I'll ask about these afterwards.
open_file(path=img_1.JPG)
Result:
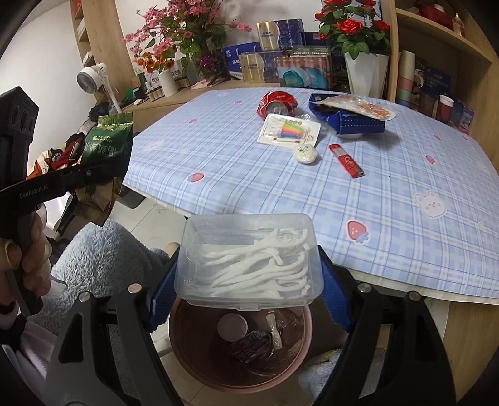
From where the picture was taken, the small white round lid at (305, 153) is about 11.2 inches away.
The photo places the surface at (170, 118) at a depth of 23.4 inches.
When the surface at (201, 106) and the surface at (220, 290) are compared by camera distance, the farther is the surface at (201, 106).
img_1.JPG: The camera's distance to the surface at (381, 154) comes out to 11.1 inches.
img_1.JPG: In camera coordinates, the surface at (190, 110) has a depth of 24.1 inches.
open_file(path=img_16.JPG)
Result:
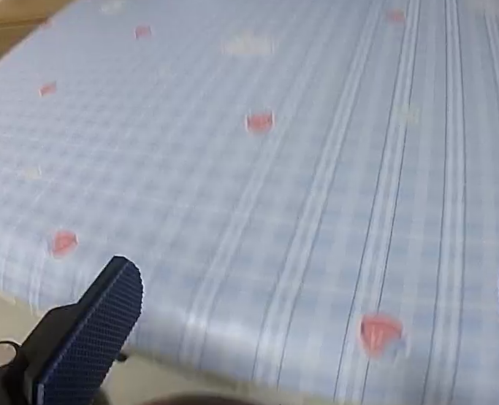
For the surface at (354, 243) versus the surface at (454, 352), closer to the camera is the surface at (454, 352).
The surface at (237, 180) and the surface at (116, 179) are 4.5 inches apart.
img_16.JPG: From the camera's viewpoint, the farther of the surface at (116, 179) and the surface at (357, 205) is the surface at (116, 179).
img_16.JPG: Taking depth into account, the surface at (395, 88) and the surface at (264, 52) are 6.6 inches apart.
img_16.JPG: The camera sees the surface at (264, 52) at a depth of 19.7 inches.
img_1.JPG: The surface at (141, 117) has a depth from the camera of 49.3 inches.
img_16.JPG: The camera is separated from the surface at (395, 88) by 16.1 inches.
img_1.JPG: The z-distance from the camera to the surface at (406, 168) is 9.8 inches.
